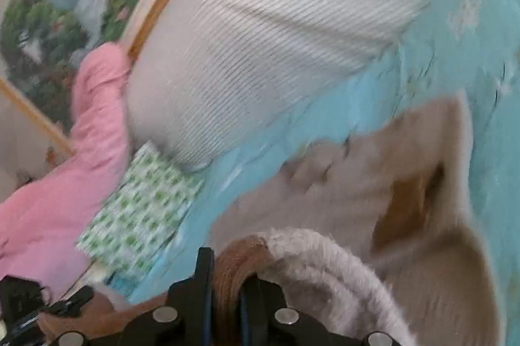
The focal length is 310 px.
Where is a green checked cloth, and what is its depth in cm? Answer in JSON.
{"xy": [141, 216], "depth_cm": 77.5}
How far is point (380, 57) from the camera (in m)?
0.439
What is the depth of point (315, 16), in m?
0.477
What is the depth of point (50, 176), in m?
0.789
